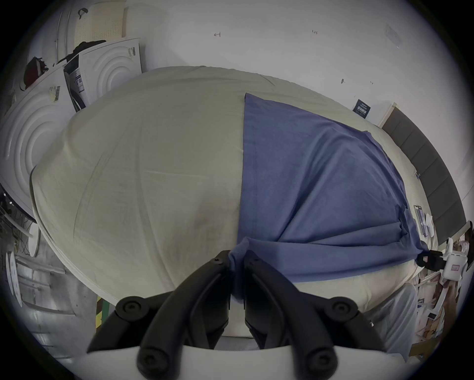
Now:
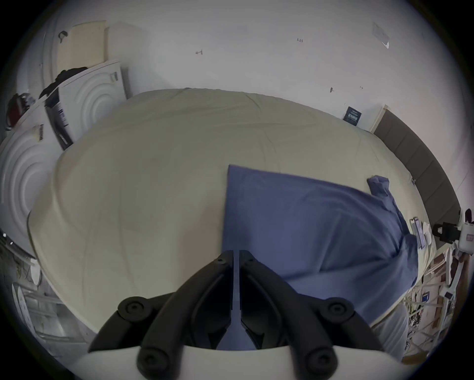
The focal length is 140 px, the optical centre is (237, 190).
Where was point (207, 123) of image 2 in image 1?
[226, 88]
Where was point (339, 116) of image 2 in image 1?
[349, 107]
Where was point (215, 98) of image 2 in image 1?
[231, 73]
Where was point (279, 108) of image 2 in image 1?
[291, 88]
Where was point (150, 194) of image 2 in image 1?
[170, 127]
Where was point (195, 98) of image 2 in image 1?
[212, 72]
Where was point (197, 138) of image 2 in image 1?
[217, 95]
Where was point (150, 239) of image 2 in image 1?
[165, 159]
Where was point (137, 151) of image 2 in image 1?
[158, 101]
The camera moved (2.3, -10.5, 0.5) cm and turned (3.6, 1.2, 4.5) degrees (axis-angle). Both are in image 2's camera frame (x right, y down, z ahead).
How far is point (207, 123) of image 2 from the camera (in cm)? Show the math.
In image 1: (226, 88)
Lens distortion: too large to triangulate
Estimated depth ≈ 40.7 cm
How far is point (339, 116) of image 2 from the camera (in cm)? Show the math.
In image 1: (349, 107)
Lens distortion: too large to triangulate
Estimated depth ≈ 87.8 cm
